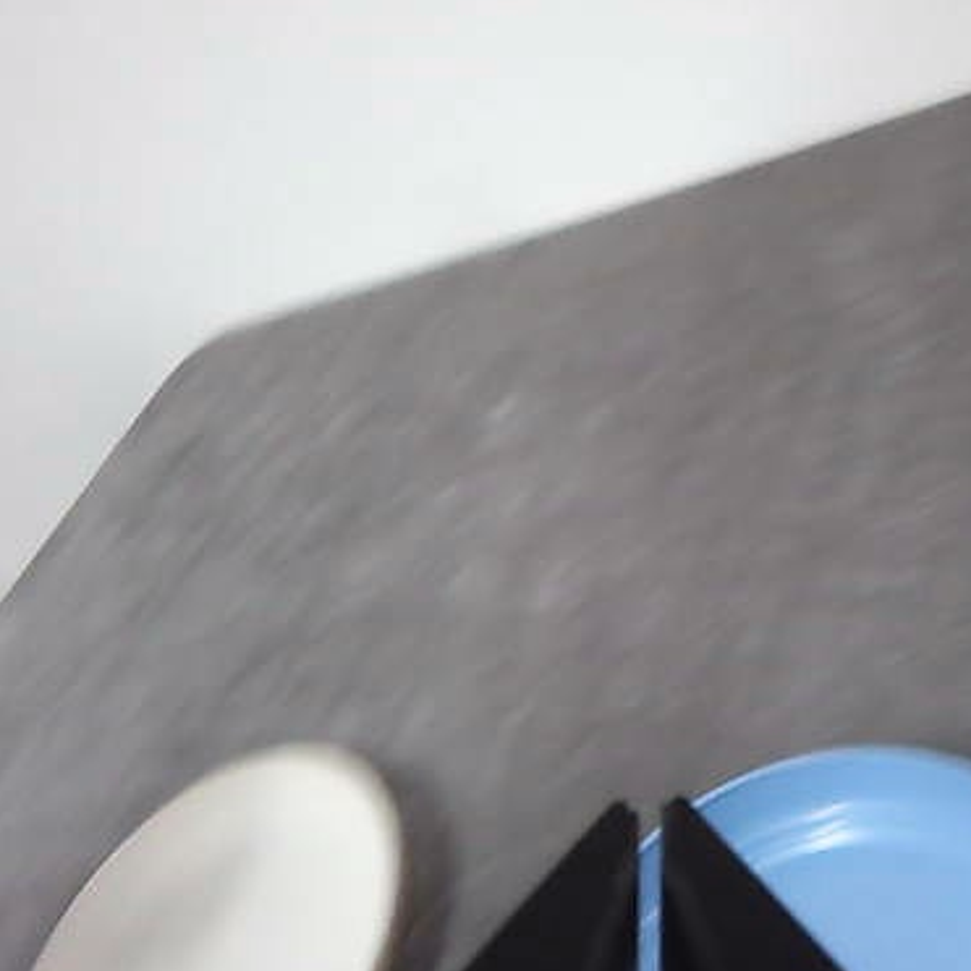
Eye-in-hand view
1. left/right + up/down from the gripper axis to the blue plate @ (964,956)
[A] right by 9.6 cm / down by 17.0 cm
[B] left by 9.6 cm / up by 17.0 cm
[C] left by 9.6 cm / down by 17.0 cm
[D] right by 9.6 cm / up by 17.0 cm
[A] right by 9.6 cm / down by 17.0 cm
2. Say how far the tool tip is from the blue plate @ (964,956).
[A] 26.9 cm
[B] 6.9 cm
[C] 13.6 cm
[A] 26.9 cm
